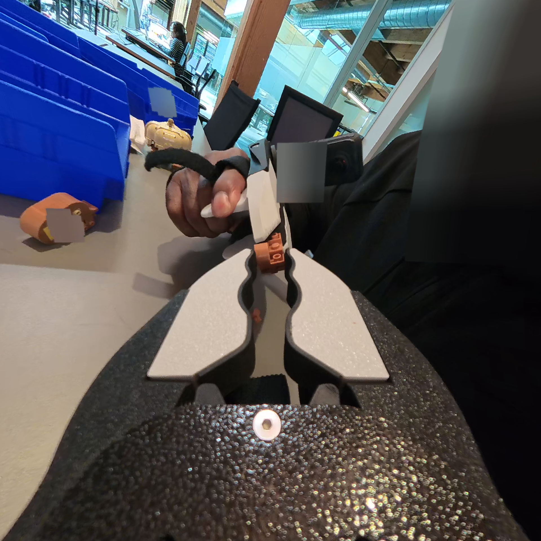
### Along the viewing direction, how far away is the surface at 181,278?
0.246 metres

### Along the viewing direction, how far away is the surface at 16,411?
0.121 metres

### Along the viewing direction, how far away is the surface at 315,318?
0.081 metres

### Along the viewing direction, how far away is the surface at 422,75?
1.715 metres

